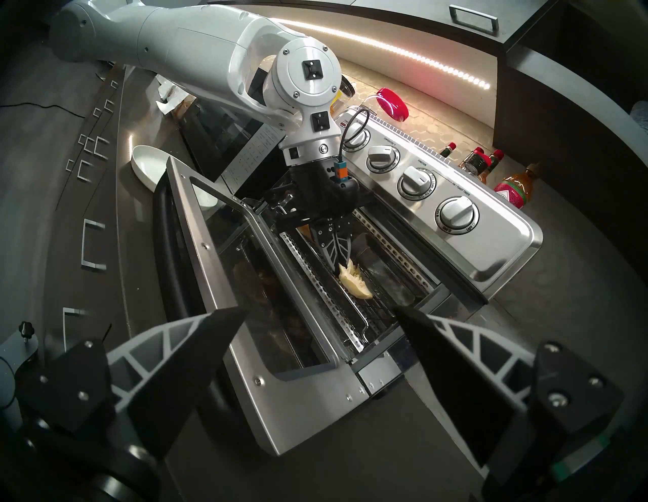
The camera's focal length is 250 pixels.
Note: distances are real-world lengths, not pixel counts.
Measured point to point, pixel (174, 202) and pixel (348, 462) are 38.2 cm apart.
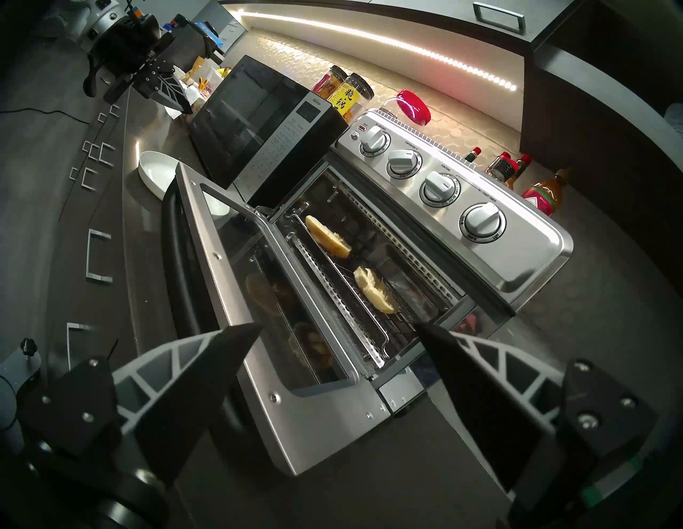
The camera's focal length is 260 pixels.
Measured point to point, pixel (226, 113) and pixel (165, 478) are 77.8 cm apart.
